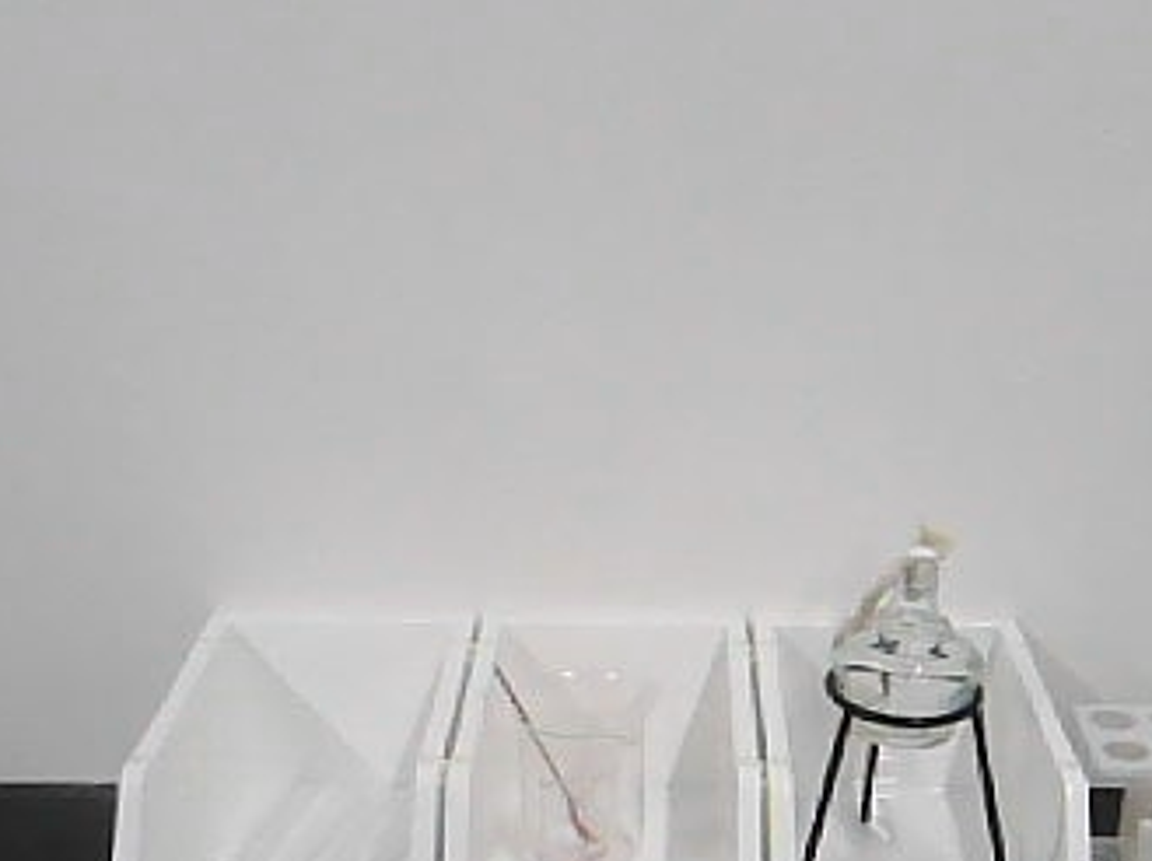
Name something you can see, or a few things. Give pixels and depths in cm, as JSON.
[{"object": "glass beaker in bin", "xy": [579, 722], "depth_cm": 101.5}]
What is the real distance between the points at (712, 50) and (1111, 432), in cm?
30.1
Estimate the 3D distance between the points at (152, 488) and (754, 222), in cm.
36.5
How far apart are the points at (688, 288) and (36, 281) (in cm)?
35.2
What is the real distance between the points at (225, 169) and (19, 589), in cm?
27.5
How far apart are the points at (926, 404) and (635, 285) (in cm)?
17.3
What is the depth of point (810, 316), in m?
0.930
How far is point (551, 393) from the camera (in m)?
0.954
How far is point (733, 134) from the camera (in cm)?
89.2
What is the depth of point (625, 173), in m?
0.904
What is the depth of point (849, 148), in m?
0.894
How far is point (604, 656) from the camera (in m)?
1.004
